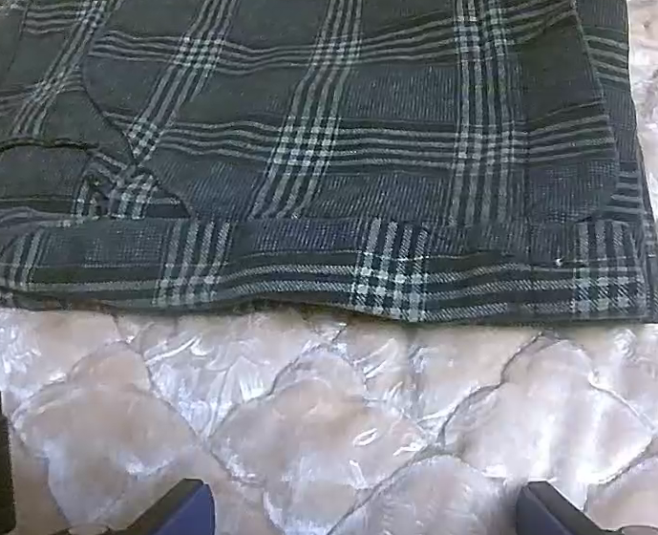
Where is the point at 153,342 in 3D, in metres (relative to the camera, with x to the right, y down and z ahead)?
(-0.049, 0.020, 0.193)

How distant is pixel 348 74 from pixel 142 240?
0.092 meters

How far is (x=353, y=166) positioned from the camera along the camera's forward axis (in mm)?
209

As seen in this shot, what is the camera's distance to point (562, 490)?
14.5cm

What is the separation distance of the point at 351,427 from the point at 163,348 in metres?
0.059

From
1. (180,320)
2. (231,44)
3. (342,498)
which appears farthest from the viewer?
(231,44)

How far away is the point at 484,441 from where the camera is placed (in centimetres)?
15.6

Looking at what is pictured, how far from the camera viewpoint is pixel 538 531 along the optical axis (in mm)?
119

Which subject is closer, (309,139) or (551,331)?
(551,331)

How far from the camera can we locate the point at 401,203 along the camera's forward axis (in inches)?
7.64

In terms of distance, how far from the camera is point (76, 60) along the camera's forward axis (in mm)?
285

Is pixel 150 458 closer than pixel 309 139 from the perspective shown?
Yes

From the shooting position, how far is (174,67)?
27.1 centimetres

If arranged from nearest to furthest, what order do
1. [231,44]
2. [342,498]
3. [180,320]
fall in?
1. [342,498]
2. [180,320]
3. [231,44]

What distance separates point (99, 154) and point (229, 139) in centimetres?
4.7

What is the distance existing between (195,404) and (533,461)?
86 mm

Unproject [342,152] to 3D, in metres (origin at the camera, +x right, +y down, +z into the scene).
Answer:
(0.004, -0.035, 0.214)

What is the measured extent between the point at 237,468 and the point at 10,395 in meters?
0.078

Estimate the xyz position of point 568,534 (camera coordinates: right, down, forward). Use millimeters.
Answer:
(38, 42, 103)

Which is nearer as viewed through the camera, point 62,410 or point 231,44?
point 62,410

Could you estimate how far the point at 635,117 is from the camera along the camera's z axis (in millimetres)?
203

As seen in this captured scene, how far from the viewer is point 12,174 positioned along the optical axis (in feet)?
0.777

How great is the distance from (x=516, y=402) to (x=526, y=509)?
0.033 metres
